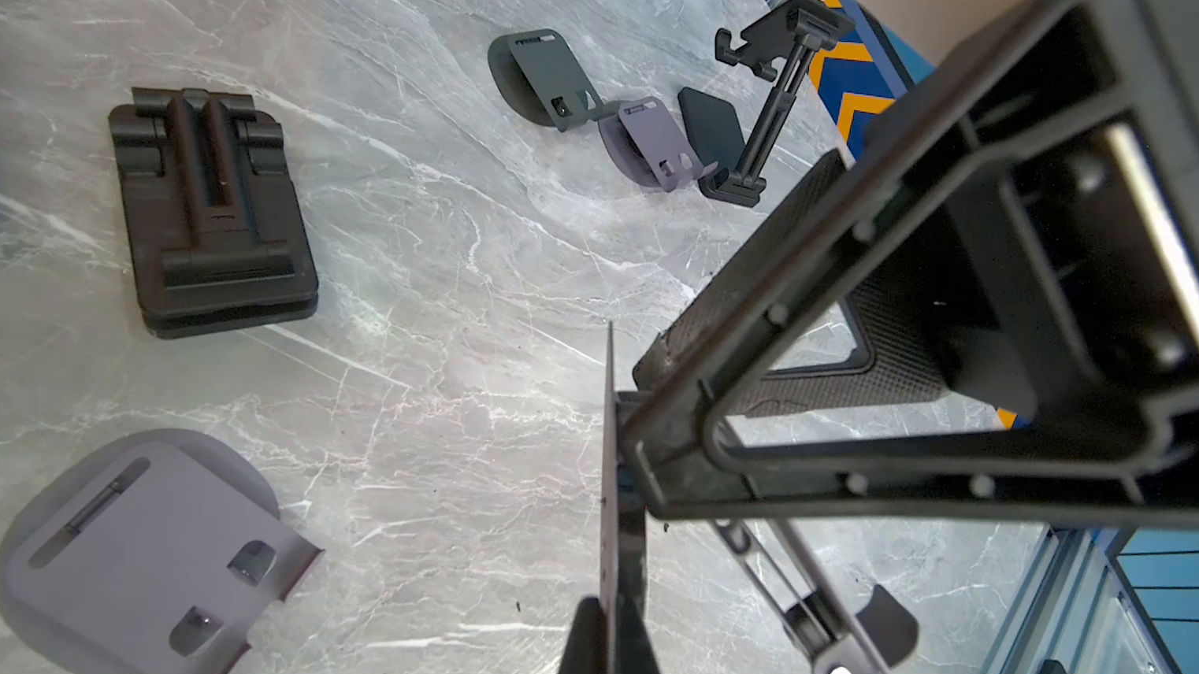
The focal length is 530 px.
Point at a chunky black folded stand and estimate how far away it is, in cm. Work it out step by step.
Location: (215, 212)
Opposite edges: (194, 88), (234, 328)
Size in pixels = √((234 - 194)² + (328 - 88)²) = 243 px
True size ≈ 11.2 cm
Distance from the camera = focal length · true size / size in pixels = 530 · 11.2 / 243 = 24.4 cm
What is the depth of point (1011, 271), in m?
0.077
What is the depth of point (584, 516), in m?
0.307
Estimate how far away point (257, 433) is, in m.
0.243
